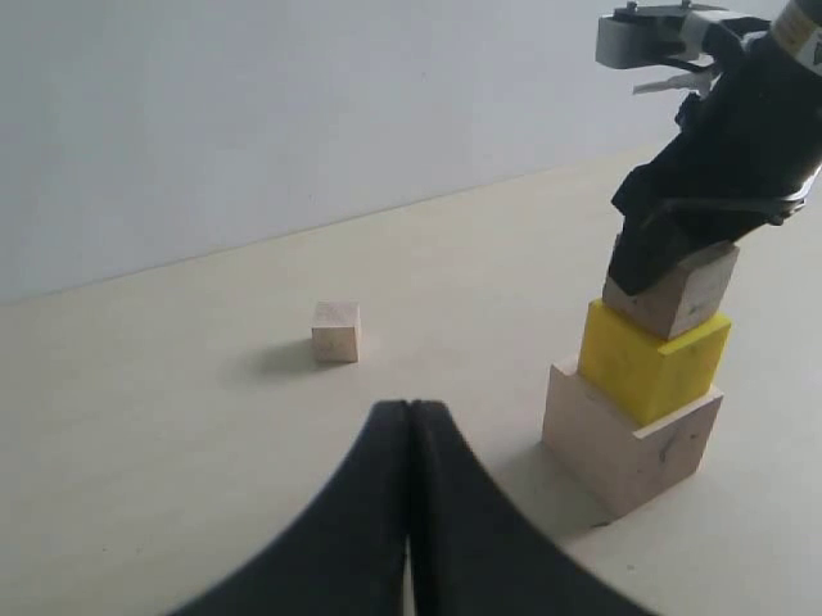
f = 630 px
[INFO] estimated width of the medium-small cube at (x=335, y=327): 4 centimeters
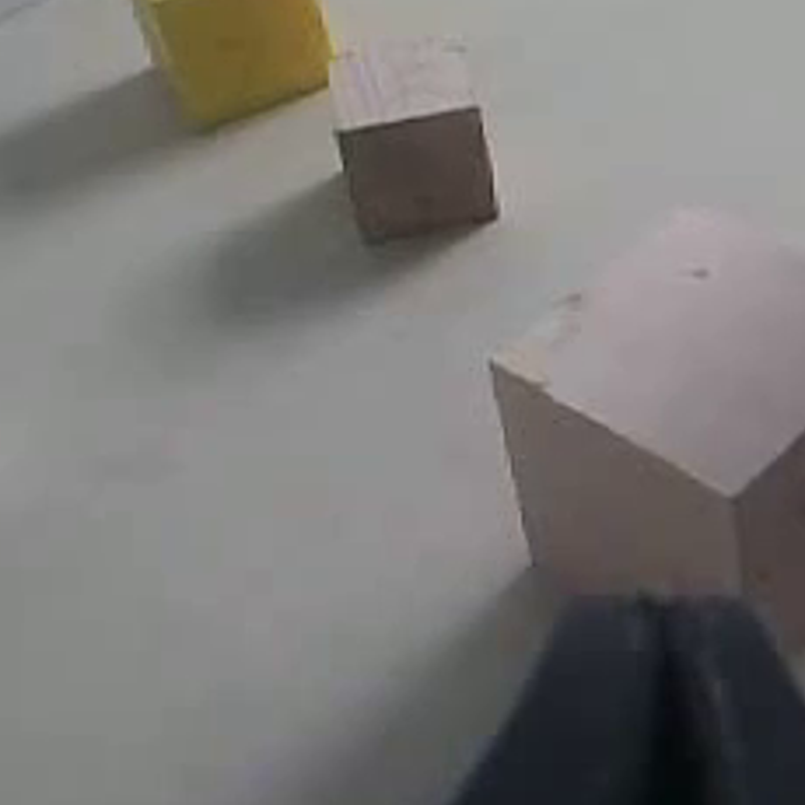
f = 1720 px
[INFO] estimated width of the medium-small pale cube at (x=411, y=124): 5 centimeters
